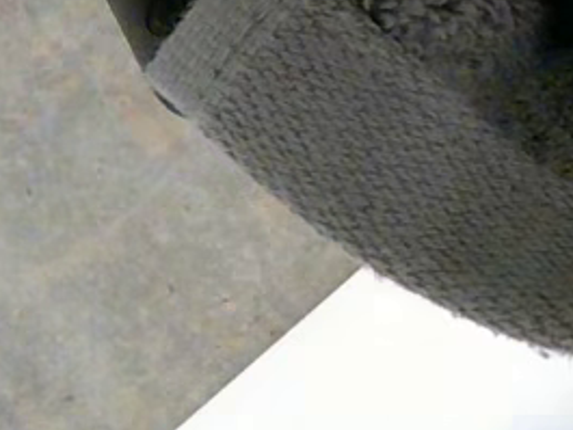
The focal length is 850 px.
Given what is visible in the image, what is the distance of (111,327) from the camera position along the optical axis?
1.767 ft

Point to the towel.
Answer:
(398, 150)

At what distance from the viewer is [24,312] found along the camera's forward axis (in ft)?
1.744

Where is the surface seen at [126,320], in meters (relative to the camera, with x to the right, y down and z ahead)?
(-0.092, 0.061, 0.539)

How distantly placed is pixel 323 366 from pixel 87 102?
0.205 meters

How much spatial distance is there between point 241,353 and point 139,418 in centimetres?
6.9

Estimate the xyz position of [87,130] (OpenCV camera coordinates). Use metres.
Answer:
(-0.113, -0.051, 0.519)

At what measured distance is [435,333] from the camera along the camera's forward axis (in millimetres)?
399

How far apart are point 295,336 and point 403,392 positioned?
0.161 meters

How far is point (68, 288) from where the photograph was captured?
53.2cm

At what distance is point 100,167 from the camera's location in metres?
0.523

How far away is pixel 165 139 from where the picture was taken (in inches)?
20.66

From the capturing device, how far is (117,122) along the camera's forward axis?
520mm

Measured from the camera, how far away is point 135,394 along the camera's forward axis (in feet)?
1.792

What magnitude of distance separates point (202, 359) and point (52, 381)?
8.4 centimetres
